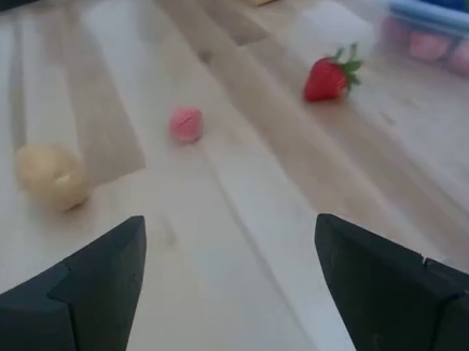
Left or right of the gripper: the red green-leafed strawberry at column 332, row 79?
right
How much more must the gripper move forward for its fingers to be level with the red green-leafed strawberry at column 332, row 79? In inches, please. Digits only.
7.3
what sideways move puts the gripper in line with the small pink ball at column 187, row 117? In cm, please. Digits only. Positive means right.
-1.9
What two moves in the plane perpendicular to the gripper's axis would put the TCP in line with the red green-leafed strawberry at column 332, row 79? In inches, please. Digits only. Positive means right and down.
3.7, -1.0
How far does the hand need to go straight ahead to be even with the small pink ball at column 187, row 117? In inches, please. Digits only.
6.7
